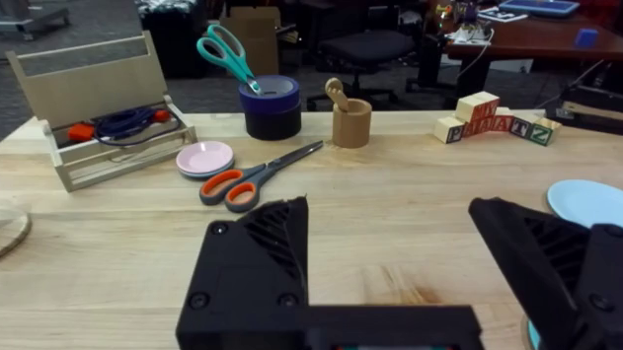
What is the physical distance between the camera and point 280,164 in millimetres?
517

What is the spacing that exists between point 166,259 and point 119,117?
281 millimetres

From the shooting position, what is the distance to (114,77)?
1.781 ft

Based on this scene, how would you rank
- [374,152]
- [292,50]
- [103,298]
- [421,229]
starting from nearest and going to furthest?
[103,298] → [421,229] → [374,152] → [292,50]

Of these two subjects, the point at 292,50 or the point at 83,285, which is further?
the point at 292,50

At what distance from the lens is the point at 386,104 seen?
2674 mm

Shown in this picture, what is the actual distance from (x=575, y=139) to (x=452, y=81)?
8.512 ft

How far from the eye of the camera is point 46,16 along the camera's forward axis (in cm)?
457.9

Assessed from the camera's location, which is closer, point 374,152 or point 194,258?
point 194,258

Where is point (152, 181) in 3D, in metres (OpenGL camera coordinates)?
(-0.220, -0.010, -0.496)

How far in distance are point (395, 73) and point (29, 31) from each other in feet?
14.350

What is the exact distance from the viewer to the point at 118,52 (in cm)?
55.4

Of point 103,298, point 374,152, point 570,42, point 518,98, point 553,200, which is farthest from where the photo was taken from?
point 518,98

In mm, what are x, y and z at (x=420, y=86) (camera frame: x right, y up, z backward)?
(862, 705, -2872)

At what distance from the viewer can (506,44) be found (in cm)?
134.6

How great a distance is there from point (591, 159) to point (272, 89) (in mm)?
492

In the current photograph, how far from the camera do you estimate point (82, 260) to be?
1.254ft

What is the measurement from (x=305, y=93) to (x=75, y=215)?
8.392 ft

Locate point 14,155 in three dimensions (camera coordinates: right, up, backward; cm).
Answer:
(-46.2, 3.1, -55.5)

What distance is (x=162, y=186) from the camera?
487 millimetres

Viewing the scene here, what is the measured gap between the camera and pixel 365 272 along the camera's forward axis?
0.368 metres

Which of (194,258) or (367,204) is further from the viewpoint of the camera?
(367,204)

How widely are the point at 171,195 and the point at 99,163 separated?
5.21 inches
